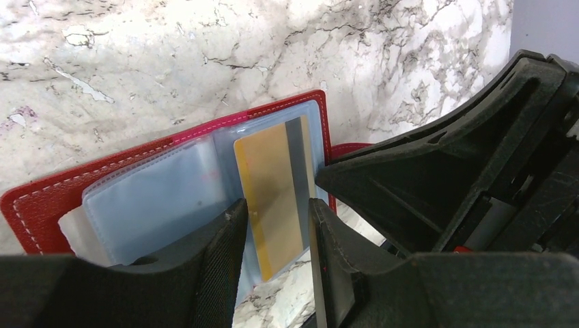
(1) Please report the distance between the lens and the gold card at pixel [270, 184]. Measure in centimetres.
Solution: That's 16.1 centimetres.
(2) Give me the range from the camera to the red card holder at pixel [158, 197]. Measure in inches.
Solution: The depth is 4.6 inches.
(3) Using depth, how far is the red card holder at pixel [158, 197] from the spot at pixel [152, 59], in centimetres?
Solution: I get 5.7 centimetres.
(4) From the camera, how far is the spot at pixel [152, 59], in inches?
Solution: It's roughly 4.8 inches from the lens.
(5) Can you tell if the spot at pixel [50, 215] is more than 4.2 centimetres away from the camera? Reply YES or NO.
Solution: YES
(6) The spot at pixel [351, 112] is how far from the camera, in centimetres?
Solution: I'd estimate 21.5 centimetres.
